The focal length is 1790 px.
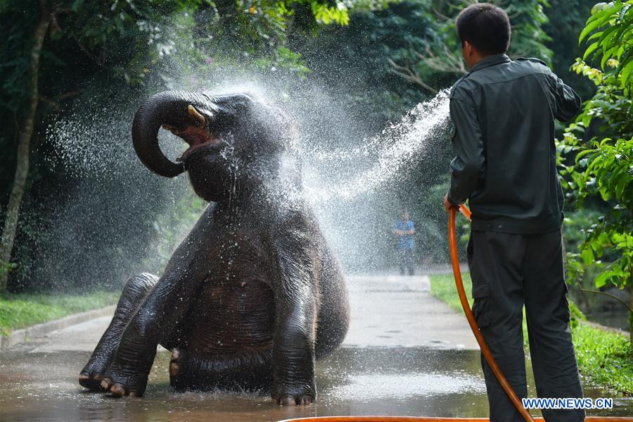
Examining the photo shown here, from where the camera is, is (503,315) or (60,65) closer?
(503,315)

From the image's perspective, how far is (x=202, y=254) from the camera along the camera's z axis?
40.0 feet

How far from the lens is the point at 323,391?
1226cm

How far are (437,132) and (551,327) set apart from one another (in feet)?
23.6

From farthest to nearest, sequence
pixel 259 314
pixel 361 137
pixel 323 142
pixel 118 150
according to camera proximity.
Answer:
pixel 361 137, pixel 323 142, pixel 118 150, pixel 259 314

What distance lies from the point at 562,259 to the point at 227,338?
474 cm

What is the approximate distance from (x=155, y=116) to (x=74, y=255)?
1966 cm

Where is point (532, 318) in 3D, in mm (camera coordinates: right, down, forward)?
(944, 470, 7789)

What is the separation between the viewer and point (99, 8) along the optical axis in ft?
77.6

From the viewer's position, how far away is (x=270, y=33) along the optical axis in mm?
25094

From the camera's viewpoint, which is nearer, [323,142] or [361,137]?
[323,142]

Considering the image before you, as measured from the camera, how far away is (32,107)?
87.8ft

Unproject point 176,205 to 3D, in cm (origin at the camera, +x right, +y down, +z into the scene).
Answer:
(-230, -9, 2939)

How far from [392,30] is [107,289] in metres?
15.4

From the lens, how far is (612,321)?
30078 mm

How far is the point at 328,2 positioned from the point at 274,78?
9.34ft

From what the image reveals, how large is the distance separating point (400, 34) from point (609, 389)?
110 feet

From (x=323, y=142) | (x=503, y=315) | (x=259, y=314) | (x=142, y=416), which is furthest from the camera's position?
(x=323, y=142)

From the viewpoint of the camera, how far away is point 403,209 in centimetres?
4547

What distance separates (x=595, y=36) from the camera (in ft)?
37.0

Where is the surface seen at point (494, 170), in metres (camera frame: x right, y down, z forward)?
(0.76, -0.17, 7.64)

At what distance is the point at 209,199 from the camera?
12.1 m

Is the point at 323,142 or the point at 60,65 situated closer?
the point at 60,65
